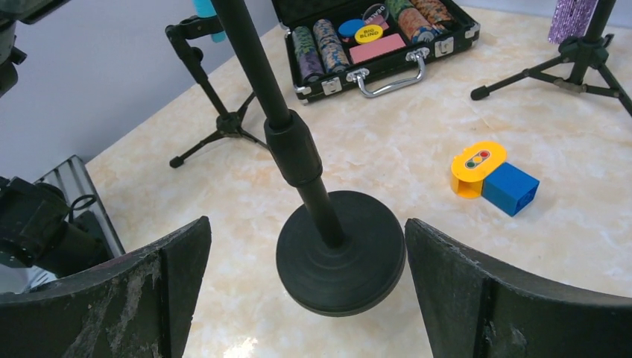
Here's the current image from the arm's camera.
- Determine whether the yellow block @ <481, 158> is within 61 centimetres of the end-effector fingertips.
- yes
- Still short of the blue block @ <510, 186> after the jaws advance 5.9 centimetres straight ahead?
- yes
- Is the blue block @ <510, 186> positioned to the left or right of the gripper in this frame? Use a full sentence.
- To bring the tool in line with the blue block @ <510, 186>, nudge it right.
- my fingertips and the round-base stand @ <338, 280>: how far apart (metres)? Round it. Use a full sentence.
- Measured from the fingertips, the round-base stand @ <338, 280> is 0.11 metres away.
